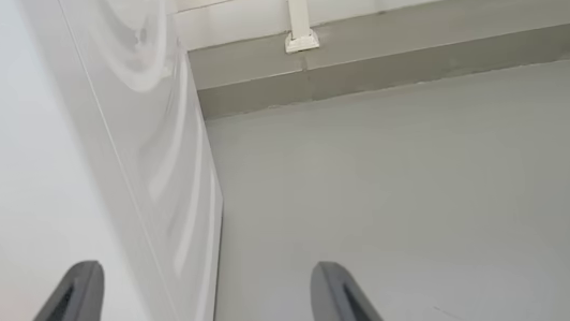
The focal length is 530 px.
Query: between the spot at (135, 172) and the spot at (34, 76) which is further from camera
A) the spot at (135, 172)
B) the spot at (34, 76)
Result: A
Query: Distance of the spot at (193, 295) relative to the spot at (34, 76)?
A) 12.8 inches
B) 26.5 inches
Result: A
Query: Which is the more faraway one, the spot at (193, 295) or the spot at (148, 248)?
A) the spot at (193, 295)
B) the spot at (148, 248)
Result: A
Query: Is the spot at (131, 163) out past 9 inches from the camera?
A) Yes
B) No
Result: A
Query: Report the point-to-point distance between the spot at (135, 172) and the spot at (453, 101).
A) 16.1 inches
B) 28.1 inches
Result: B
